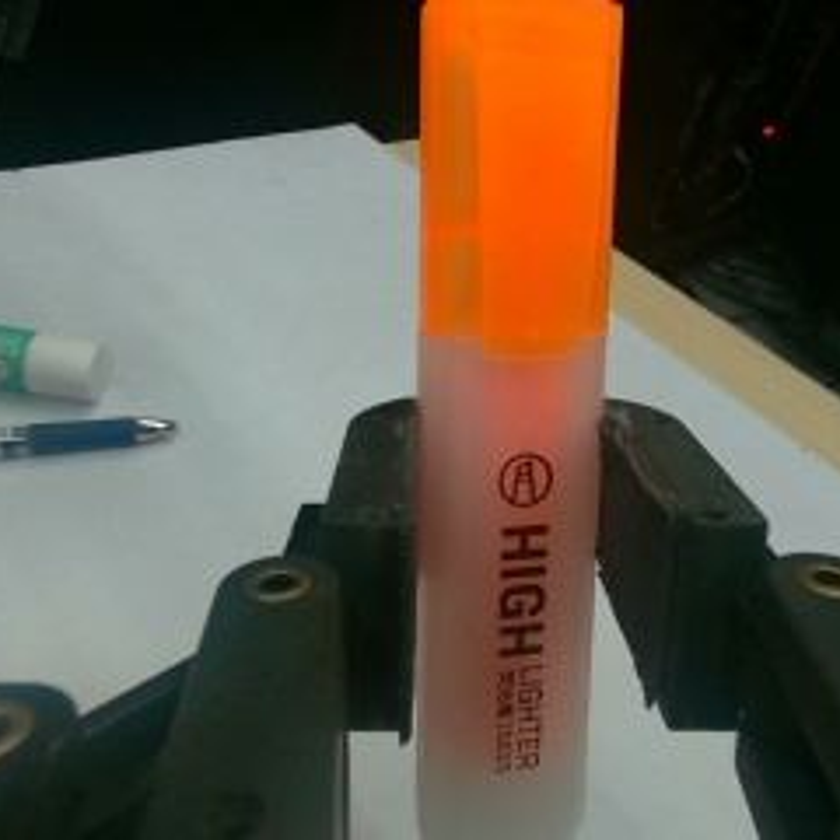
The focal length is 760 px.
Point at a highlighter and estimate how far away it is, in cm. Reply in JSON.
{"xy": [519, 57], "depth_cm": 7.5}
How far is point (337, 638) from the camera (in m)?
0.063
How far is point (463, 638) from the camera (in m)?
0.089
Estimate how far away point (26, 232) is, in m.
0.397
